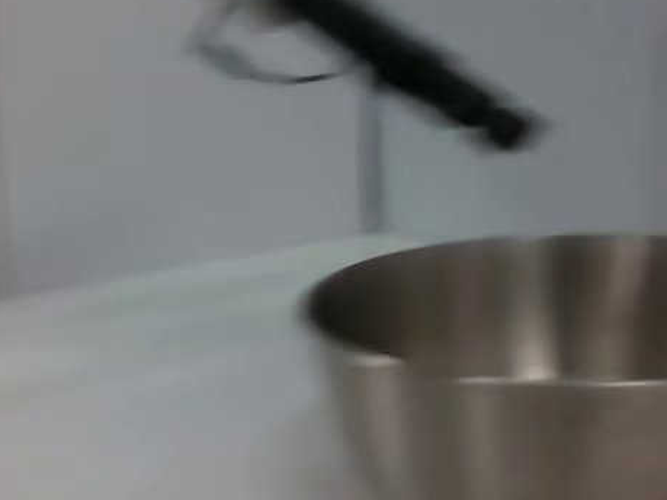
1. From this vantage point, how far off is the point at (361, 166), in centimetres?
99.2
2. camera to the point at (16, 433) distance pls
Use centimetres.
56.8
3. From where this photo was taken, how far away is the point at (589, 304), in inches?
19.5
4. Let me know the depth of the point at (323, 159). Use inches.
38.4
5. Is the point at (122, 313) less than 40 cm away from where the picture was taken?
no
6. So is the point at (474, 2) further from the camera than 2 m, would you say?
no
